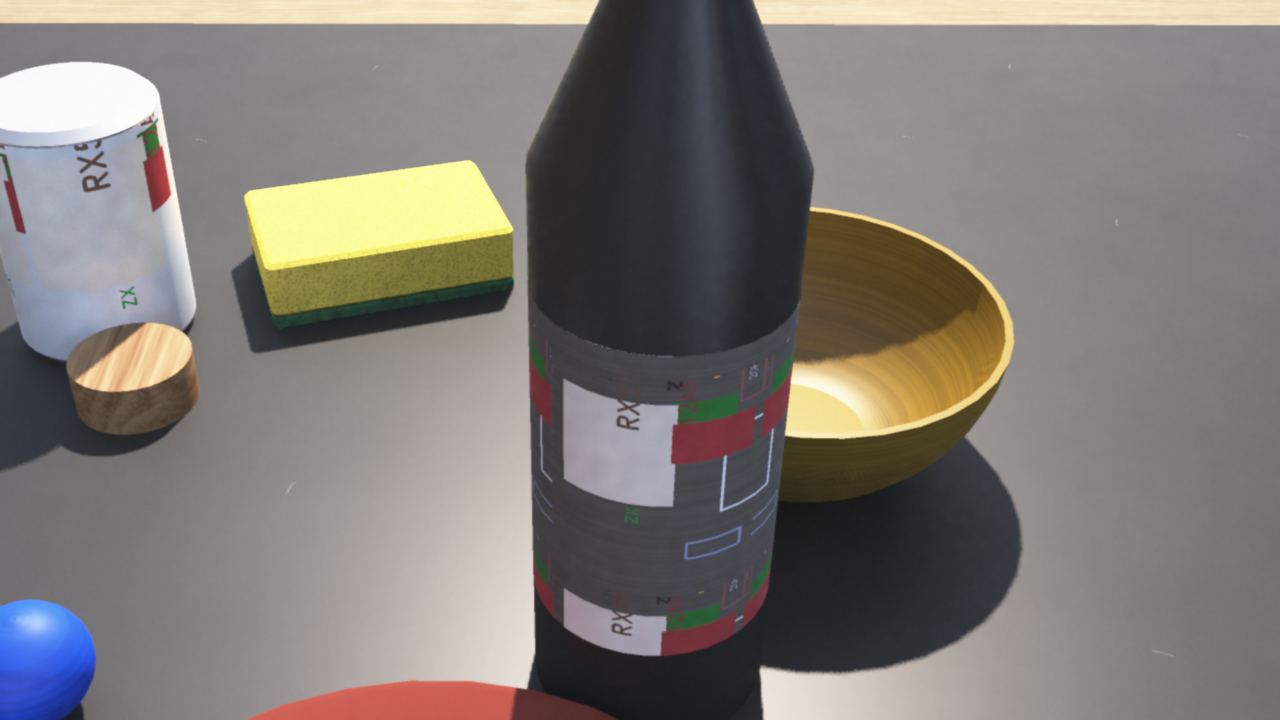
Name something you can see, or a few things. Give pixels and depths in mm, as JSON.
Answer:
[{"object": "cylinder", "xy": [133, 378], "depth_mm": 565}]

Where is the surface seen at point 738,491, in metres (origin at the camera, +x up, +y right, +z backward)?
(-0.037, 0.028, -0.400)

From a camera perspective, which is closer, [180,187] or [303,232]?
[303,232]

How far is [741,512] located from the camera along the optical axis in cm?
40.6

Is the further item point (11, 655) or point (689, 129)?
point (11, 655)

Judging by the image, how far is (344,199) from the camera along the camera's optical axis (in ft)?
2.181

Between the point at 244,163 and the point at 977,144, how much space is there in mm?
407

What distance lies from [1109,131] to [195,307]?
52.0 cm

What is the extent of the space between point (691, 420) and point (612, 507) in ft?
0.126

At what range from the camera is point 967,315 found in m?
0.573

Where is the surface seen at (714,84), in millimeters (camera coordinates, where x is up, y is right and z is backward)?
(66, 18, -338)

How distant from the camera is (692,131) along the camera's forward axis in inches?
13.33

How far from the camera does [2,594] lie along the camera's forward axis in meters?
0.496

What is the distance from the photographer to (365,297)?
2.100 feet

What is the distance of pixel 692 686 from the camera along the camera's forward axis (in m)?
0.439

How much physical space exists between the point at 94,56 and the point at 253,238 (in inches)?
11.50

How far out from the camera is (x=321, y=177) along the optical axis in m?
0.752

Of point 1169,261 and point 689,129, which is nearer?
point 689,129
